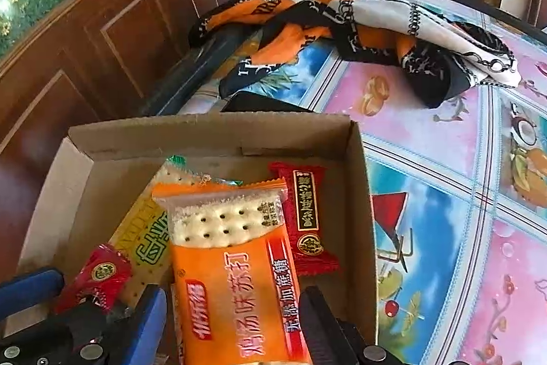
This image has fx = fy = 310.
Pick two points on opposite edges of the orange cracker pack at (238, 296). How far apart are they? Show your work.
Real span ≈ 5.5 cm
Endpoints: (177, 307), (298, 287)
Apparent span = √((298 − 177)² + (307 − 287)²) = 123 px
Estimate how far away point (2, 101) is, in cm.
61.7
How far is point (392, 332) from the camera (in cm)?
14.6
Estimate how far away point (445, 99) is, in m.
0.186
